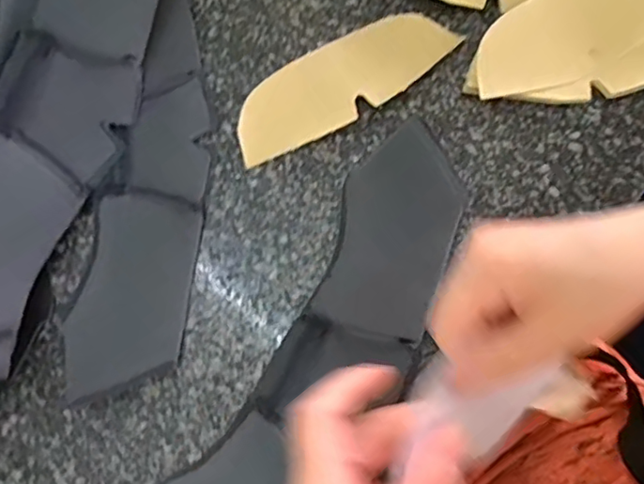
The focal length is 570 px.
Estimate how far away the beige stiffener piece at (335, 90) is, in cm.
39.3
